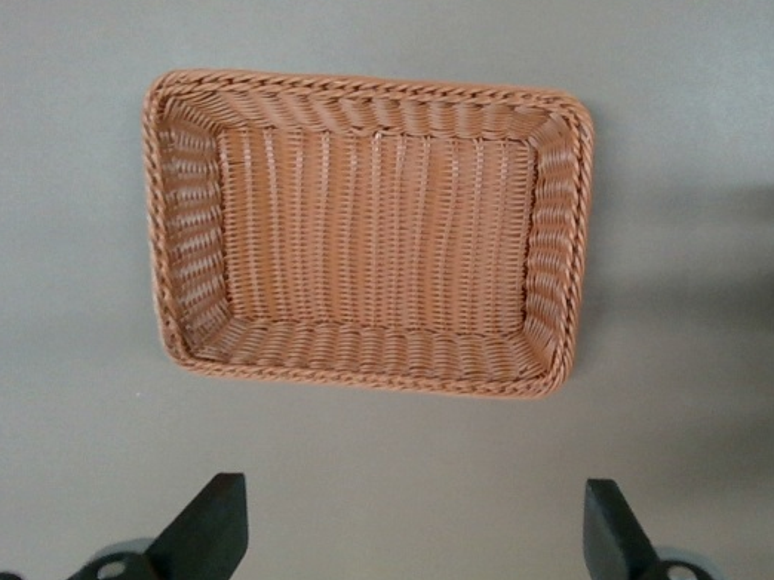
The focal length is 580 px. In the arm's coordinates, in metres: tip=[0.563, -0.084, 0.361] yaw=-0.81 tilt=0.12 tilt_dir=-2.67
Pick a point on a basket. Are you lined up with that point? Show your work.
Basket: at (374, 233)
Spot straight below the gripper: (455, 280)
Offset right in the image ≈ -0.071 m
Offset up in the image ≈ 0.043 m
Image right, in the arm's axes = (cos(yaw), sin(yaw)) = (cos(-0.81), sin(-0.81)) = (0.689, -0.724)
Image up, in the arm's axes = (-sin(yaw), cos(yaw)) = (0.724, 0.689)
Move = offset right × image right + offset up × image up = -0.071 × (0.689, -0.724) + 0.043 × (0.724, 0.689) = (-0.018, 0.081) m
Goal = tip + move = (0.563, -0.084) + (-0.018, 0.081) = (0.545, -0.003) m
Distance to move = √((-0.018)² + 0.081²) = 0.083 m
Lined up (within 0.02 m)? 0.083 ≥ 0.02, so no
